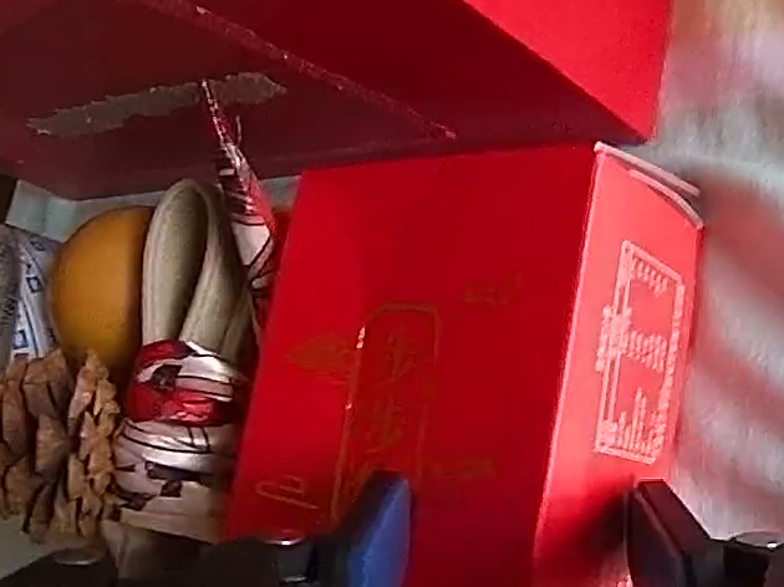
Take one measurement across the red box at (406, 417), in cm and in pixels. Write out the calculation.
Physical span ~ 7.5 cm
Endpoints: (254, 387), (668, 469)
Span in the image = sqrt((668 - 254)**2 + (469 - 387)**2) = 422 px
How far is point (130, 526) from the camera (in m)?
0.204
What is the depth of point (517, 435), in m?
0.129
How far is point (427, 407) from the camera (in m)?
0.139
